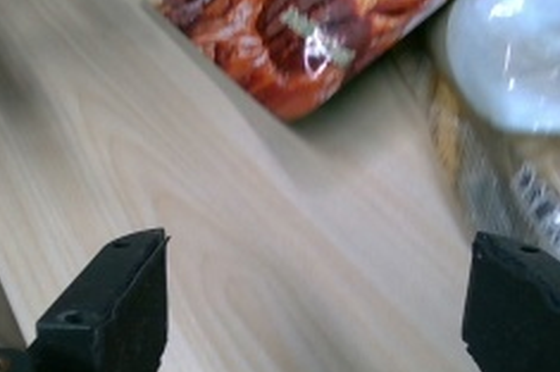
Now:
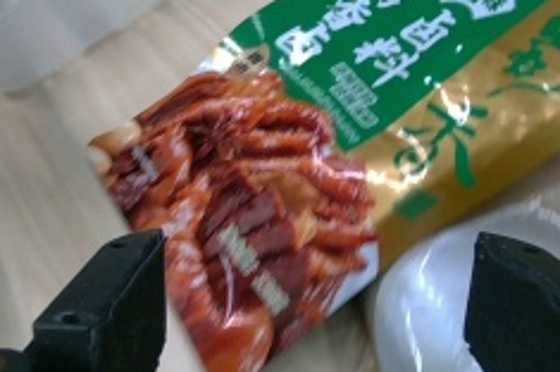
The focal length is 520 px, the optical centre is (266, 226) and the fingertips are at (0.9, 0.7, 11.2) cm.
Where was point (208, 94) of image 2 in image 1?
out of view
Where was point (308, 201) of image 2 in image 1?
out of view
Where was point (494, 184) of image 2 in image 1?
out of view
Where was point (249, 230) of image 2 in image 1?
[309, 7]
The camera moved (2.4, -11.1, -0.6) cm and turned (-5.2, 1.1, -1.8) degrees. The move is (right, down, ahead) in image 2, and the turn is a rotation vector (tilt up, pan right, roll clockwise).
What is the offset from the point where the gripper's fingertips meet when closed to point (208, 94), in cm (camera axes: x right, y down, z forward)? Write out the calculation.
Same point in image 1: out of view, so can't triangulate
Estimated depth ~ 25.4 cm
Right of the camera = (x - centre x) * depth / focal length = (208 - 266) * 25.4 / 520 = -2.8 cm
Down from the camera = (y - centre y) * depth / focal length = (94 - 226) * 25.4 / 520 = -6.4 cm
From the fingertips = (right, down, depth) - fingertips = (-2.8, -6.4, 25.4) - (0.9, 0.7, 11.2) = (-3.7, -7.1, 14.2) cm
If I closed now, would that point be between the fingertips? no
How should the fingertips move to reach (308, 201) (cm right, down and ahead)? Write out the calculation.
Same point in image 1: out of view, so can't triangulate
Estimated depth ~ 21.2 cm
Right of the camera = (x - centre x) * depth / focal length = (308 - 266) * 21.2 / 520 = 1.7 cm
Down from the camera = (y - centre y) * depth / focal length = (201 - 226) * 21.2 / 520 = -1.0 cm
From the fingertips = (right, down, depth) - fingertips = (1.7, -1.0, 21.2) - (0.9, 0.7, 11.2) = (0.8, -1.7, 10.0) cm
If I closed now, would that point be between the fingertips? no
